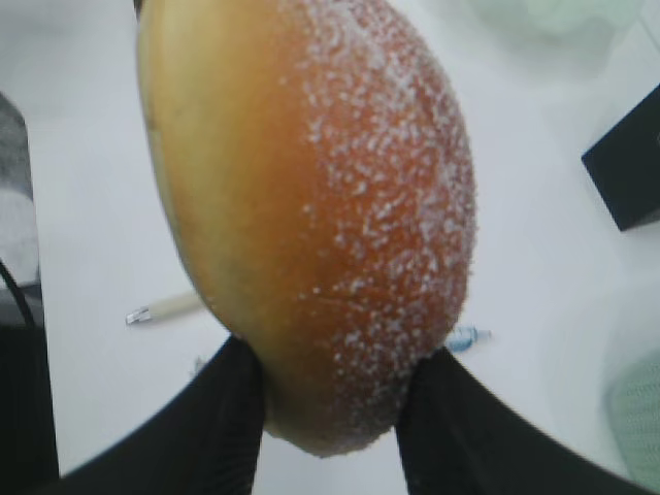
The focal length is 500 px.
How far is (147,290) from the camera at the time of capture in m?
0.348

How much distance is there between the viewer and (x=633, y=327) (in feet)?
1.254

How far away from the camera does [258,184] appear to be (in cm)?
7.8

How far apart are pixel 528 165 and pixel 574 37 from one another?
16.2 centimetres

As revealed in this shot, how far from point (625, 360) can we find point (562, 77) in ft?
0.836

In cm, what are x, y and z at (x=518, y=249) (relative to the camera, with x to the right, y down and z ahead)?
(14.5, 1.6, 39.6)

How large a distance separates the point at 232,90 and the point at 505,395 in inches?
13.14

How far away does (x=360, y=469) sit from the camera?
0.320 m

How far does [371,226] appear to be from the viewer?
0.257 feet

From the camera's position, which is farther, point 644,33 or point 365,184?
point 644,33

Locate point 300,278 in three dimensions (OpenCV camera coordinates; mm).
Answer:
(-5, 8, 83)

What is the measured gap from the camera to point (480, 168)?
419 mm

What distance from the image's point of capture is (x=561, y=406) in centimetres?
35.2

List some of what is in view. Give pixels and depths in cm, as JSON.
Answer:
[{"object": "bread", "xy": [308, 205], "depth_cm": 7.8}]

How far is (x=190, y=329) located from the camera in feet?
1.120

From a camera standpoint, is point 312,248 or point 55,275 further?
point 55,275

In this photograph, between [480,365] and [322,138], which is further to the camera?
[480,365]

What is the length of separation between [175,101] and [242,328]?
0.042 m
